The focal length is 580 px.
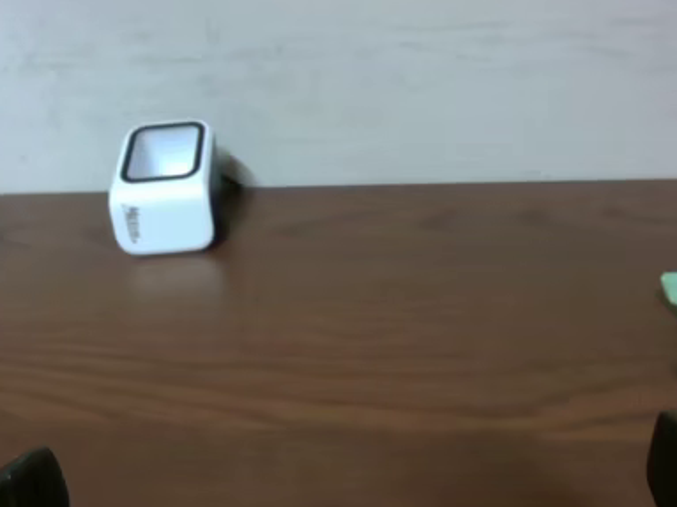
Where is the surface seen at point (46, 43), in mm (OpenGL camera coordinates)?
(-300, 216, -593)

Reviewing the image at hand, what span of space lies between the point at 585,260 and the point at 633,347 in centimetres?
11.1

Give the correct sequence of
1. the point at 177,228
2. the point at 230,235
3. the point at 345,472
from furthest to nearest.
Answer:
the point at 230,235
the point at 177,228
the point at 345,472

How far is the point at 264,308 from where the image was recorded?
1.433ft

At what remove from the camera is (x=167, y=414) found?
0.346 meters

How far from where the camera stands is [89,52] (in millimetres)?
592

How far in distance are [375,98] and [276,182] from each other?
0.473 ft

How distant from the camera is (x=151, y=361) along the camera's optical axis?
0.392m

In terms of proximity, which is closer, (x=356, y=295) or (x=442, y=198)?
(x=356, y=295)

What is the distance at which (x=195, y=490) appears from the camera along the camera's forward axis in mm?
295

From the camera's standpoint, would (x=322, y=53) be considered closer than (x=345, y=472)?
No

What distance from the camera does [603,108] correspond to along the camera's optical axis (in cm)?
55.8

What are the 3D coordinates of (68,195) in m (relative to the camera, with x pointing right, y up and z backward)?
(-0.317, 0.068, -0.672)

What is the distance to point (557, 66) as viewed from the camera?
54.3cm

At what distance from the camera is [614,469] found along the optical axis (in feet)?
0.942

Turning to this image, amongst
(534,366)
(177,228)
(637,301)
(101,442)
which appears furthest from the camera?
(177,228)

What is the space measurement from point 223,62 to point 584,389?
1.472 feet

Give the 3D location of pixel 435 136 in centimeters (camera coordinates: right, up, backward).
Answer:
(10.0, 11.9, -59.1)

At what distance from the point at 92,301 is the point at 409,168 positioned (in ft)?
1.108

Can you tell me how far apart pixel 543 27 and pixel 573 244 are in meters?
0.204

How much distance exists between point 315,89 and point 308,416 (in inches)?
14.13

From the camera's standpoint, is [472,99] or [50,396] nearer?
[50,396]

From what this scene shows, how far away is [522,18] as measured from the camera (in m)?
0.528
